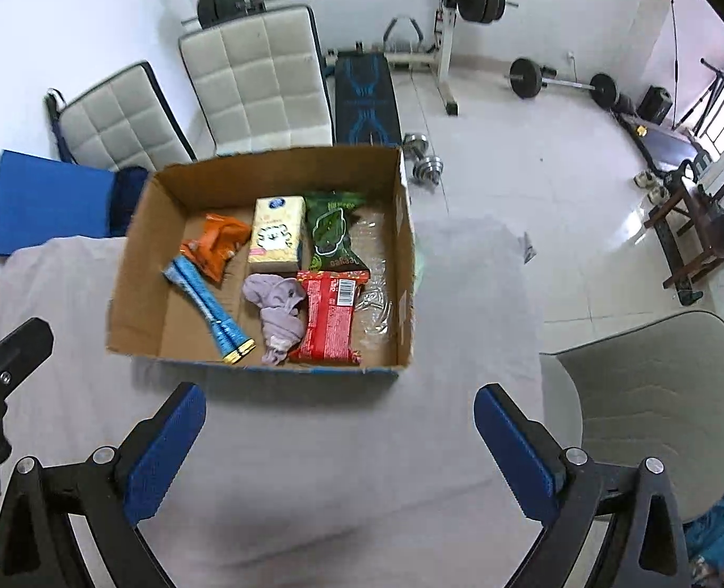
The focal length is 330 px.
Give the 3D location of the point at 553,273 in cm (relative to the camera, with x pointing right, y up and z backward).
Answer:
(78.6, 8.1, -116.2)

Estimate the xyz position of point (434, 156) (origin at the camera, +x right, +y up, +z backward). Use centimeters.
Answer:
(31.9, 58.6, -128.1)

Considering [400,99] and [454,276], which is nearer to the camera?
[454,276]

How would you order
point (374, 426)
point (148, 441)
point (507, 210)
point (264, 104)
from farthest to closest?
point (507, 210)
point (264, 104)
point (374, 426)
point (148, 441)

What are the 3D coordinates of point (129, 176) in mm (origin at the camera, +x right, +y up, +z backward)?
(-693, 356, -744)

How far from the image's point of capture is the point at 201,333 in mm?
362

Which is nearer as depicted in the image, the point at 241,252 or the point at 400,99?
the point at 241,252

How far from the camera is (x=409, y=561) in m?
0.26

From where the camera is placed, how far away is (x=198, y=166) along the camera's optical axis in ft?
1.17

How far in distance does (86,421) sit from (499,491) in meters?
0.55

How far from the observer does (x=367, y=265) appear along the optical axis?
0.37 metres

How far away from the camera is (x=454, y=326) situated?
1.189 ft

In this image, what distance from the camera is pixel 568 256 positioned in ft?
3.90

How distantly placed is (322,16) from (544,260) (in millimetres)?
1700

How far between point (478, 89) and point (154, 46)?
182.0cm

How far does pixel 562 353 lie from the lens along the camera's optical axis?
2.069 ft

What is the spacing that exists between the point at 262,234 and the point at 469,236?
0.26 metres

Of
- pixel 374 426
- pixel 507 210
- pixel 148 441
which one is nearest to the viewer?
pixel 148 441

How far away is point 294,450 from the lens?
31.4 cm

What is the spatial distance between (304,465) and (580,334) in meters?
1.20

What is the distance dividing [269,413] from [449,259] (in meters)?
0.28

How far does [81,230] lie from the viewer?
637mm

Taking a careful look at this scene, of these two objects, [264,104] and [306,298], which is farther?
[264,104]
